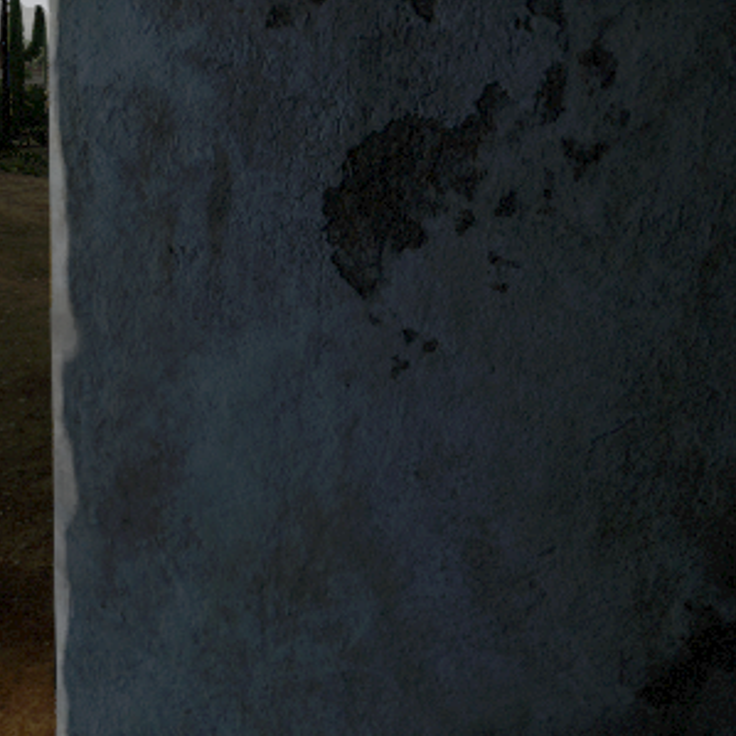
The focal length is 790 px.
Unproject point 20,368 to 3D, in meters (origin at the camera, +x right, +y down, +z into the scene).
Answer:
(-4.02, 0.04, 9.63)

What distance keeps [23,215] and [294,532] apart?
19.8 meters

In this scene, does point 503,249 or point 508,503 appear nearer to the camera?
point 503,249

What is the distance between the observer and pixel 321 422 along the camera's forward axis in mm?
1103

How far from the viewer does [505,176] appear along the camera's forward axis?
37.0 inches

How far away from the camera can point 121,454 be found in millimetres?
1233

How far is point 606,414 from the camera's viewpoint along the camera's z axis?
964mm

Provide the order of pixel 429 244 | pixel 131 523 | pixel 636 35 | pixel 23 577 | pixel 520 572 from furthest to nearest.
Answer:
pixel 23 577 > pixel 131 523 > pixel 520 572 > pixel 429 244 > pixel 636 35

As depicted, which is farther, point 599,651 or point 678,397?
point 599,651

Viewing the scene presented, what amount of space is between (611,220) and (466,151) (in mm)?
190

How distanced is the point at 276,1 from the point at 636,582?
0.86m

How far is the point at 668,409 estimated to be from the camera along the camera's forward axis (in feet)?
3.08

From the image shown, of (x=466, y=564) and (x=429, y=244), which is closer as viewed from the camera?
(x=429, y=244)

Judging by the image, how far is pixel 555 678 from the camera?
108 cm

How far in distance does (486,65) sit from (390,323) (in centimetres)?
33

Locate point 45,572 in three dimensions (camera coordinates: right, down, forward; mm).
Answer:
(-2240, 1453, 5658)

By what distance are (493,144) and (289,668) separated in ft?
2.75

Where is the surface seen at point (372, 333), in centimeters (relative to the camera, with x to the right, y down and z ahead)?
(1, -4, 105)

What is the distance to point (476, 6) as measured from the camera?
909mm

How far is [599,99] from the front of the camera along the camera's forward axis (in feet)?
2.91

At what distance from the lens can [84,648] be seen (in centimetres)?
136

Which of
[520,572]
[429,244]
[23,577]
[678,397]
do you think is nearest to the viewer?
[678,397]

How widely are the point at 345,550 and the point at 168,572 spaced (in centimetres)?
31
